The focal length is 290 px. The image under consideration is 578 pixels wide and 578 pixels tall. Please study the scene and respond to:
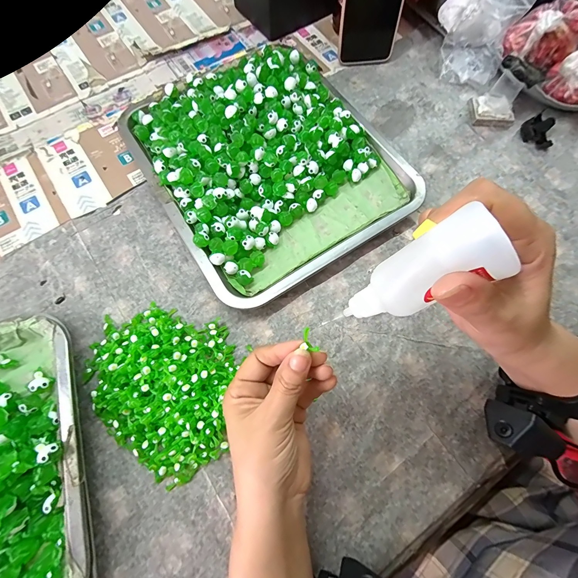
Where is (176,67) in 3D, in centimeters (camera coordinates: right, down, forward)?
(-16.0, -31.6, 41.3)

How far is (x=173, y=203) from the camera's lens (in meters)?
0.316

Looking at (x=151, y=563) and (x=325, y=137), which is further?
(x=325, y=137)

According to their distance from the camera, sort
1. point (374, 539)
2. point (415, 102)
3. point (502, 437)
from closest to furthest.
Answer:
point (502, 437), point (374, 539), point (415, 102)

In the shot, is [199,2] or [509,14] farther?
[199,2]

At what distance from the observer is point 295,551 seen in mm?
190

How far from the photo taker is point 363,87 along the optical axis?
40.1cm

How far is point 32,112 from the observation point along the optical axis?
1.263 ft

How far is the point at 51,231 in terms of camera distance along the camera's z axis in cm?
32.9

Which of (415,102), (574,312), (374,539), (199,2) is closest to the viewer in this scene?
(374,539)

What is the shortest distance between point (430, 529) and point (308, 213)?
31.8 centimetres

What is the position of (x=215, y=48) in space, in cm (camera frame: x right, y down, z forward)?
(-10.8, -35.4, 42.5)

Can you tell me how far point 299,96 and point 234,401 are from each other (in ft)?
1.126

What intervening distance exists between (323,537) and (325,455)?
59mm

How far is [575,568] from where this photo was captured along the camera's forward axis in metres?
0.191

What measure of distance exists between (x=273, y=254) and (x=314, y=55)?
32.5 centimetres

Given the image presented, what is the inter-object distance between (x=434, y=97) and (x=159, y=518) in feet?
1.851

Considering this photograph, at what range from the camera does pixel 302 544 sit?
19.7 cm

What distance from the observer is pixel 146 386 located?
0.255m

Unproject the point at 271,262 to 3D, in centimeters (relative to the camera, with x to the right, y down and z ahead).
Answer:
(-1.9, -2.9, 31.5)

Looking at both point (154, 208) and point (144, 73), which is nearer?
point (154, 208)

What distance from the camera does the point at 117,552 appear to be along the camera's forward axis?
233mm

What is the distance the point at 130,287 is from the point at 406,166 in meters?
0.336
